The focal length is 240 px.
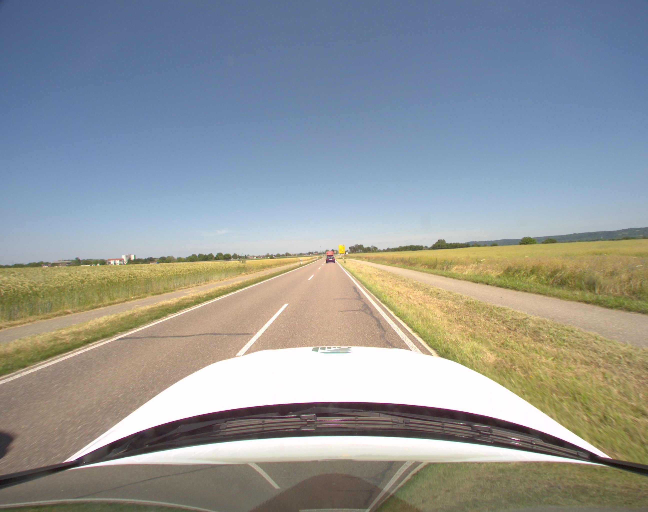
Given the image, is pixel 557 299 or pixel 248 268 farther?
pixel 248 268

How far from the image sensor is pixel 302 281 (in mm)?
14725

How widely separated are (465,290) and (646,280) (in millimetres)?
4853

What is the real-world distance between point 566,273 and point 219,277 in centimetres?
2483

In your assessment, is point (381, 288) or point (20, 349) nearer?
point (20, 349)

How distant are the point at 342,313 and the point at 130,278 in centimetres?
1382

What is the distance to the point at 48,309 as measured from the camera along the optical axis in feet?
7.40

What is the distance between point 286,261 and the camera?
6349cm

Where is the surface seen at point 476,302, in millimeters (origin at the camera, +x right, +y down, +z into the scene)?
(4537, 1459, 7419)

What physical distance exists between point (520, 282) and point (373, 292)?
6665 millimetres

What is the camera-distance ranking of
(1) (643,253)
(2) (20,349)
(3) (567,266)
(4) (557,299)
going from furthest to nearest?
(1) (643,253), (3) (567,266), (4) (557,299), (2) (20,349)

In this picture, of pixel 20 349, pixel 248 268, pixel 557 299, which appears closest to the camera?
pixel 20 349

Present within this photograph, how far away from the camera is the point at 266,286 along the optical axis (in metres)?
12.8

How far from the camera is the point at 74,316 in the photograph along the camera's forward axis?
2488mm

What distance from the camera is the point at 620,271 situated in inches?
322

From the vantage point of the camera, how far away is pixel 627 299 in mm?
6652

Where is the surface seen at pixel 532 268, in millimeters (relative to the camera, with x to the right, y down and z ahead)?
(9743, 652, 11594)

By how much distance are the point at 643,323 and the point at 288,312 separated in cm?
802

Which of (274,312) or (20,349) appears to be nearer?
(20,349)

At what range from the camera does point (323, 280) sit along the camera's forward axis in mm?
14502

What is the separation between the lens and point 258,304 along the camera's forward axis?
7850 millimetres

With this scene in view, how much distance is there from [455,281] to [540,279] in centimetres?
365

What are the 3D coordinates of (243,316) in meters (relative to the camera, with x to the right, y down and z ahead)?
(-2.21, 1.59, 6.31)
